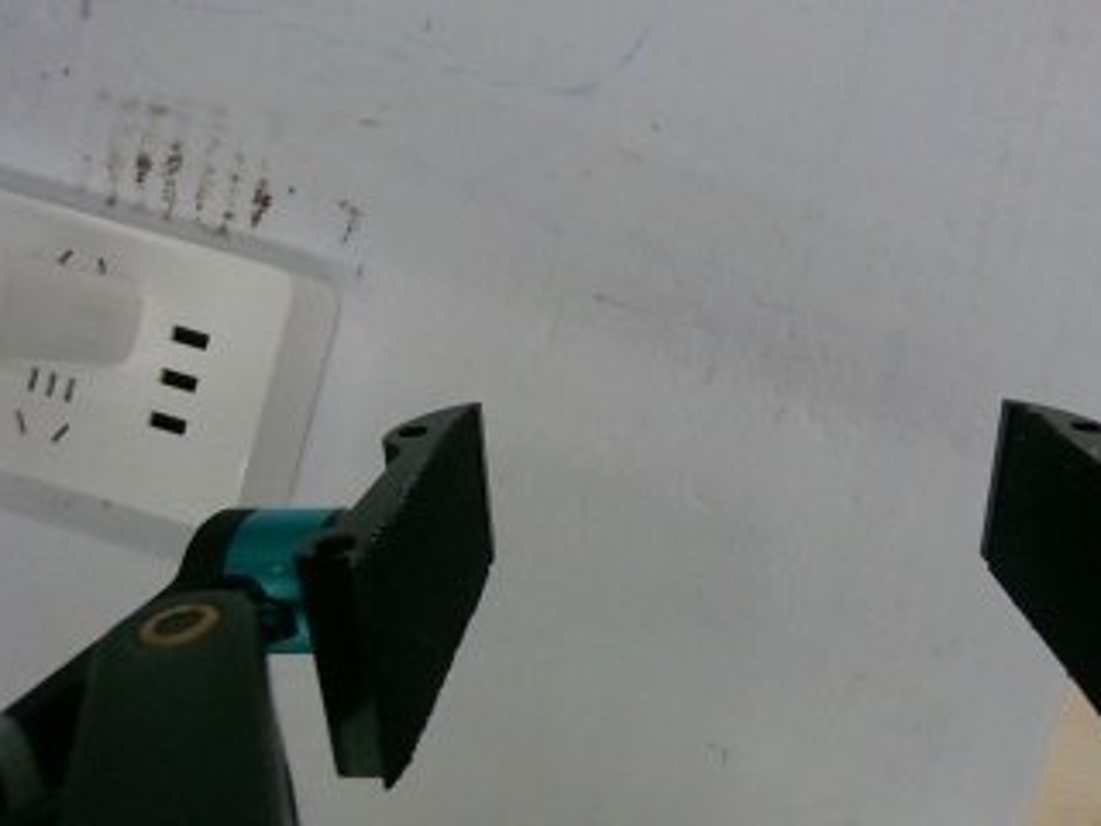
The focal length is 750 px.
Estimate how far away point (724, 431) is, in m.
0.250
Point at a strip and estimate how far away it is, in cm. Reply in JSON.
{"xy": [118, 380], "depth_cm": 23.5}
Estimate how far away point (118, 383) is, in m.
0.235
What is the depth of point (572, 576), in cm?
25.4
